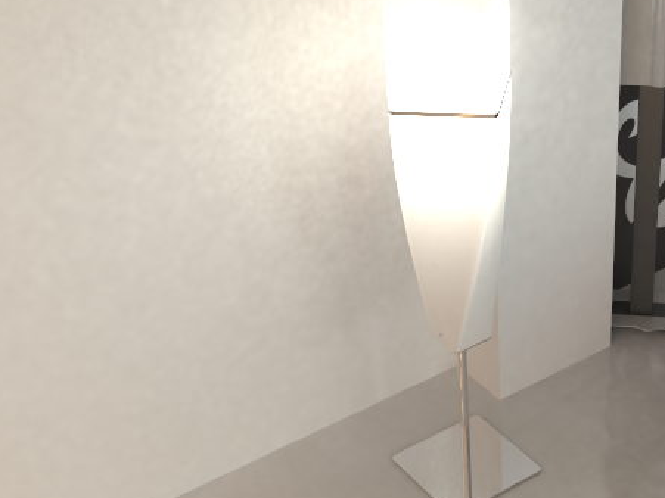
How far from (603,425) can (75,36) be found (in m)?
1.69

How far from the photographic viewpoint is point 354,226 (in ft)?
10.7

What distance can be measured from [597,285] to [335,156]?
2.92ft

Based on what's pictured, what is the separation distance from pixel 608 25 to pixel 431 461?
3.89 feet

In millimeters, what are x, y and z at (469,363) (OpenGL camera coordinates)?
(382, -318, -3616)

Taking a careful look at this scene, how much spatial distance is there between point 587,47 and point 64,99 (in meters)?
1.26

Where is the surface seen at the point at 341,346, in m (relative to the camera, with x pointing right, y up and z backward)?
(0.02, -0.26, -3.42)

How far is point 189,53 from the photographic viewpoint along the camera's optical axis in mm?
2821

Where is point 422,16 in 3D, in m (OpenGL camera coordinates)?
(0.18, 0.46, -2.58)

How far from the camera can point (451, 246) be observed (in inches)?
113

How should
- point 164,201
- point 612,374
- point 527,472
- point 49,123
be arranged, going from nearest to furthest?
point 49,123, point 164,201, point 527,472, point 612,374

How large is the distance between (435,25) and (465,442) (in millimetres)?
1167

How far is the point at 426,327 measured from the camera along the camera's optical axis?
3556mm

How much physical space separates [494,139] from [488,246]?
1.05 feet

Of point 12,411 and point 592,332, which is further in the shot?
point 592,332

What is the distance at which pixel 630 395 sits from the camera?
11.5 feet

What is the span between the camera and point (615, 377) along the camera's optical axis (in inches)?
141

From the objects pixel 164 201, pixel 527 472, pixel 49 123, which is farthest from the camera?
pixel 527 472

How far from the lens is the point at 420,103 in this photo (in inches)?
106

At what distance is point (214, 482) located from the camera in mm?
3367

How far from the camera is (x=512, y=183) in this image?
321cm

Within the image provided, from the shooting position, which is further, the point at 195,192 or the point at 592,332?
the point at 592,332
